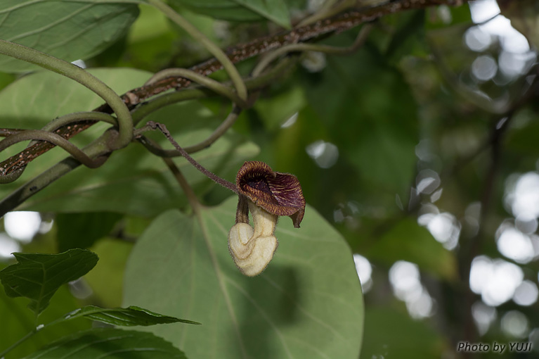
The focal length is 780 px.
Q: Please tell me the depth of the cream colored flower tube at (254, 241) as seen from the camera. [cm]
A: Close to 28.0 centimeters.
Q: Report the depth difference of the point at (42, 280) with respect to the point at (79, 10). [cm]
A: -7.7 centimeters.
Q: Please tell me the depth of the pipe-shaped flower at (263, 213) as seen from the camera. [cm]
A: 28.2 centimeters.
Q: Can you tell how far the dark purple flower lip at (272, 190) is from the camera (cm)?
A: 28.6 centimeters or so.
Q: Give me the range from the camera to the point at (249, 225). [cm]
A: The camera is 28.8 centimeters from the point at (249, 225).
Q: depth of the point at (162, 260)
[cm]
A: Looks like 42.2 centimeters.
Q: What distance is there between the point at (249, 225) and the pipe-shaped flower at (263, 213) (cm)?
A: Around 0.9 centimeters.
